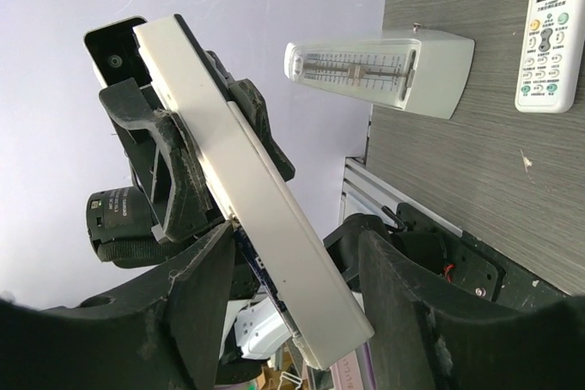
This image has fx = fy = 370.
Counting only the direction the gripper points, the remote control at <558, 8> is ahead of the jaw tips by 22.2 centimeters.
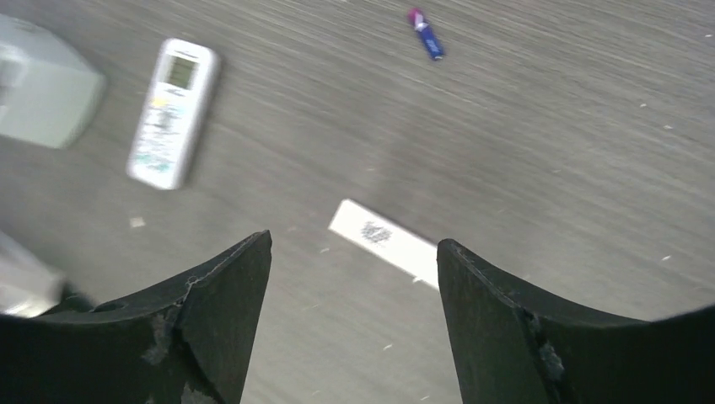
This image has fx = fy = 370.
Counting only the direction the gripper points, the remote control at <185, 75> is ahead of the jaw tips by 20.4 centimeters.
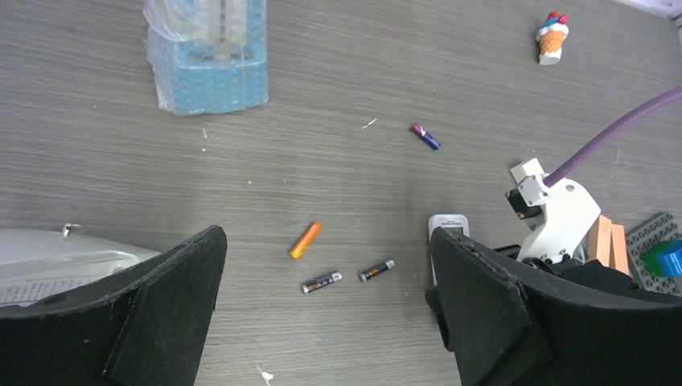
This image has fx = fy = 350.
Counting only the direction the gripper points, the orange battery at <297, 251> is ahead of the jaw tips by 9.9 centimeters.
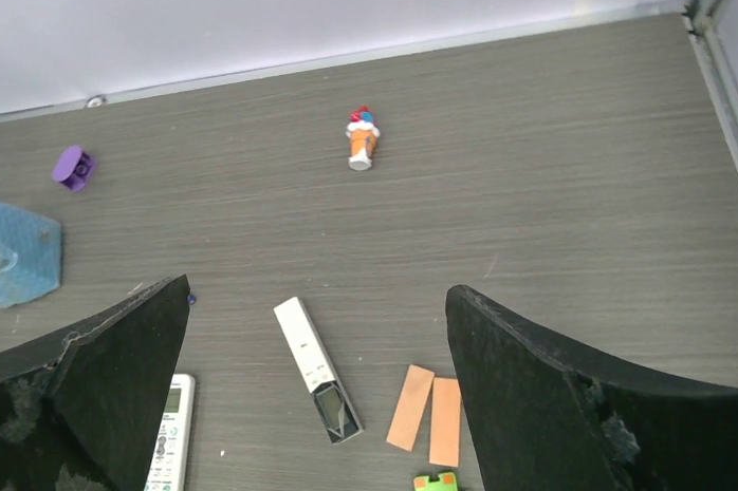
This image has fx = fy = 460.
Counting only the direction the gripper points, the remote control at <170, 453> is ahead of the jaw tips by 4.4 centimeters.
